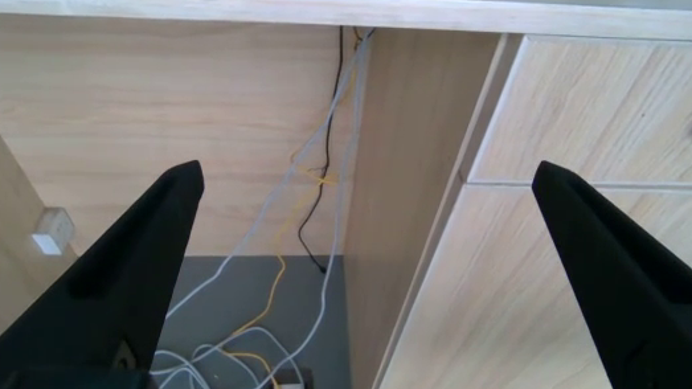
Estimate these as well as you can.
[request] Measured from the camera, is the spot at pixel (613,281) farther than the spot at pixel (482,40)? (Y/N)
[reply] N
[request] How far is the spot at pixel (392,180) from me, looking through this camera?
[reply] 0.610m
[request] Is the spot at pixel (666,44) or is the spot at pixel (269,183) the farther one from the camera?
[reply] The spot at pixel (269,183)
[request] I'm trying to figure out if the spot at pixel (635,40) or the spot at pixel (413,221) is closer to the camera. Which?
[reply] The spot at pixel (635,40)
[request] What's the length of the vector from the spot at pixel (482,40) to the spot at pixel (392,180)?
[reply] 0.310m
[request] Not the pixel distance, the real one: how far is the spot at pixel (666,44) from the spot at pixel (613,281)?
[reply] 0.237m
